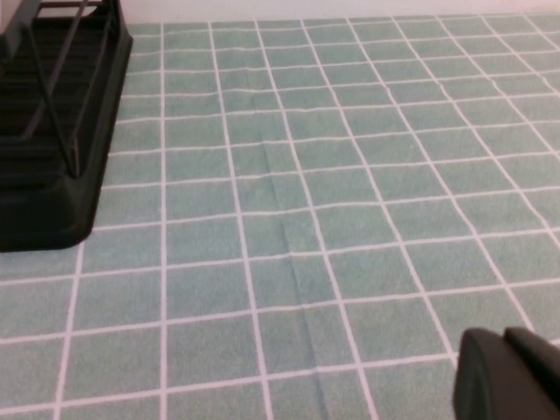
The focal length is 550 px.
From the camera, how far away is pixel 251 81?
506 mm

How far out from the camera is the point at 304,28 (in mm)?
588

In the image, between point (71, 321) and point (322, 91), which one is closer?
point (71, 321)

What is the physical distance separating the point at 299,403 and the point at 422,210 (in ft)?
0.553

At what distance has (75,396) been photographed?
0.907 ft

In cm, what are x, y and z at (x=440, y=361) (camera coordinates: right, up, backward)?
(8.6, -8.2, -30.0)

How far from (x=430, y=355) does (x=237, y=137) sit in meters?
0.226

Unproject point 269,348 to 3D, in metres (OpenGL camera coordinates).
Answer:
(-0.005, -0.076, -0.301)

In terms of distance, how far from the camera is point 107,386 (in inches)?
11.05

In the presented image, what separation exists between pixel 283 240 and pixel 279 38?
28.7cm

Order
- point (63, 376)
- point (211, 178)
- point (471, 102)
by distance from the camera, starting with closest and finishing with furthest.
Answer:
point (63, 376)
point (211, 178)
point (471, 102)

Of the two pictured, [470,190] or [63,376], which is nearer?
[63,376]

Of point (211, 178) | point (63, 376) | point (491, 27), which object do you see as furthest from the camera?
point (491, 27)

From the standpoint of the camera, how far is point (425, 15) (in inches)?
24.65

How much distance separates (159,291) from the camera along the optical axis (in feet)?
1.067

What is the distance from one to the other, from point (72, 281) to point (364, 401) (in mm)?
179

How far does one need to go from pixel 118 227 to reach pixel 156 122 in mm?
122

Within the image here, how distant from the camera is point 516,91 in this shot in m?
0.511

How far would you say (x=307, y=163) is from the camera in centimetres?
41.8

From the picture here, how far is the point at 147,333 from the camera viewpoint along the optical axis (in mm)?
305

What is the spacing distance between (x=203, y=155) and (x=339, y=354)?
0.629ft

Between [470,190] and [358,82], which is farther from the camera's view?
[358,82]

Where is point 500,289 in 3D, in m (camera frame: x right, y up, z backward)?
(0.133, -0.048, -0.339)
